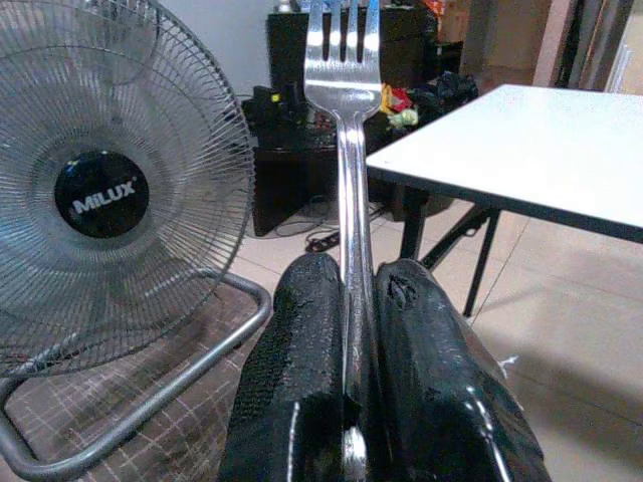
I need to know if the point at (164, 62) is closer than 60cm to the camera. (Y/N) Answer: Y.
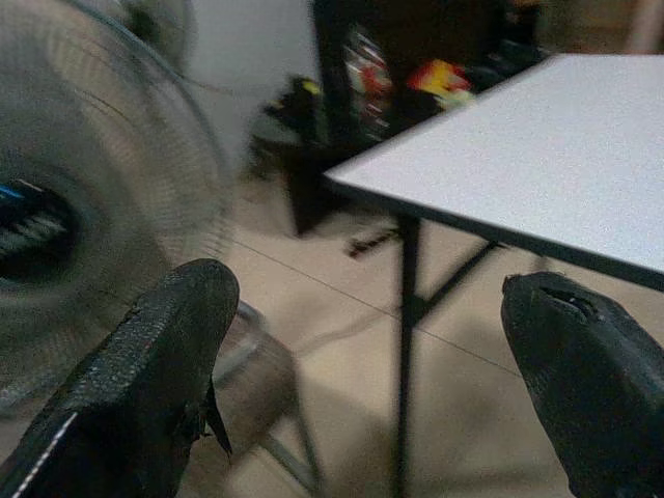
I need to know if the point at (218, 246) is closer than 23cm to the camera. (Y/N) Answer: N.
